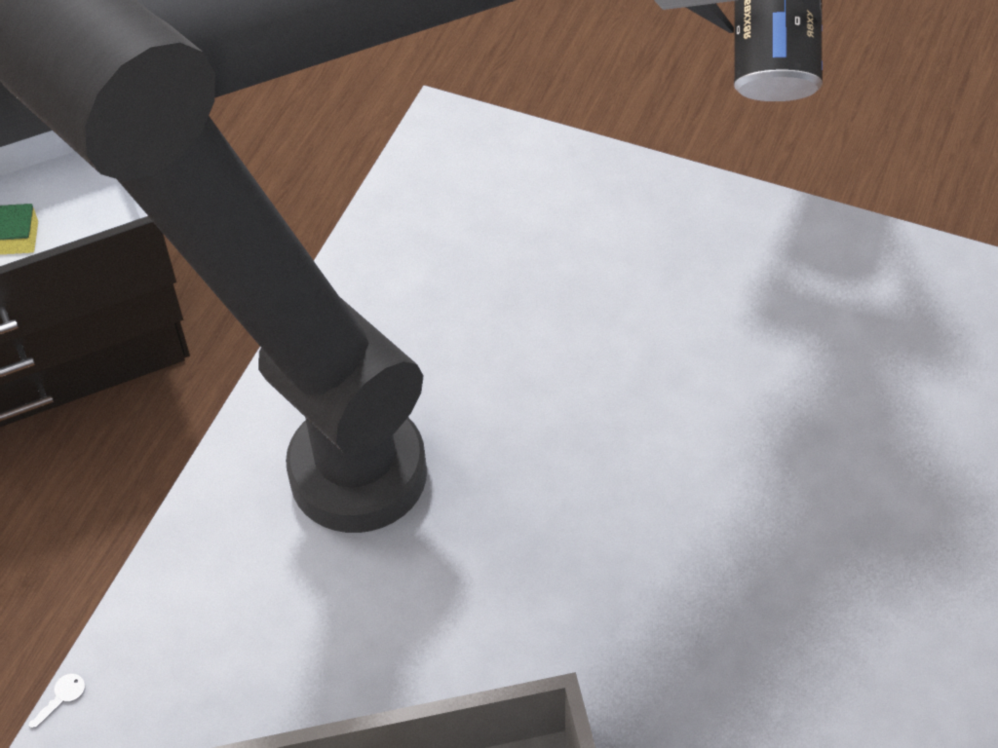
Length of the straight line joining the key at (62, 694) and point (558, 224)?
[a] 32 cm
[b] 115 cm
[c] 216 cm
[d] 61 cm
d

What's the extra depth of the key at (62, 694) beyond point (258, 73)?
[a] 20 cm
[b] 33 cm
b

How far do you reckon point (507, 712) is from point (912, 504)?
[a] 12 cm
[b] 22 cm
[c] 39 cm
c

Please give distance of point (543, 387) from point (562, 688).
[a] 126 cm
[b] 33 cm
[c] 17 cm
[d] 64 cm
b

Point (558, 224): less than 100 cm from camera?
[a] No
[b] Yes
a

